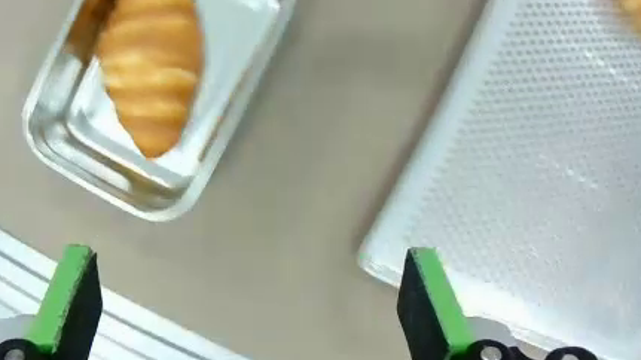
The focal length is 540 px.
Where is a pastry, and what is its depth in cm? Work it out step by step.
Pixel: (149, 48)
Edge pixels: (102, 66), (201, 41)
Span in the image = sqrt((201 - 102)**2 + (66 - 41)**2) = 102 px
Physical span ~ 7.0 cm
Distance = focal length * physical span / span in the image = 540 * 7.0 / 102 = 37.1 cm
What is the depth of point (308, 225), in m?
0.389
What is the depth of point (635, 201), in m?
0.367
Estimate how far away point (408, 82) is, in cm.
37.9
